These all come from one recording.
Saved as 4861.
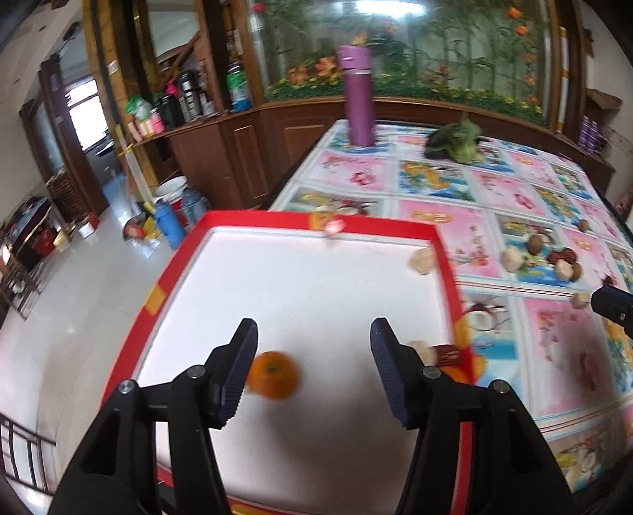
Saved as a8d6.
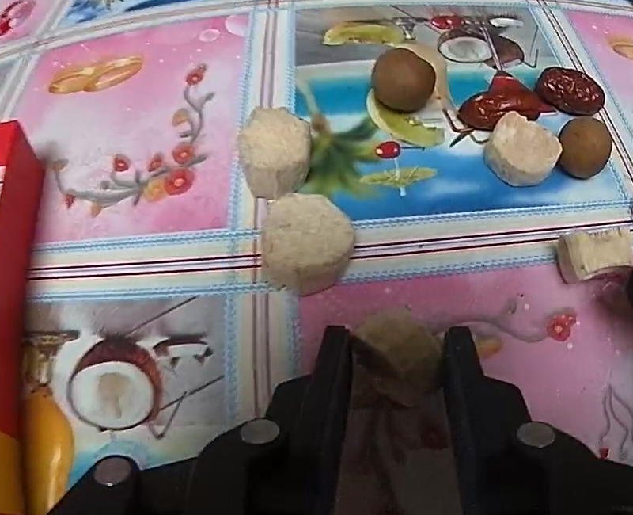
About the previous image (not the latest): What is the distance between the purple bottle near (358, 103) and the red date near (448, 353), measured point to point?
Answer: around 47.4 cm
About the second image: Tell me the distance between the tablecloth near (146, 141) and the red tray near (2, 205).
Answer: around 6.6 cm
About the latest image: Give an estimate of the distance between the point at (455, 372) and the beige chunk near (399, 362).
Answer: around 2.2 cm
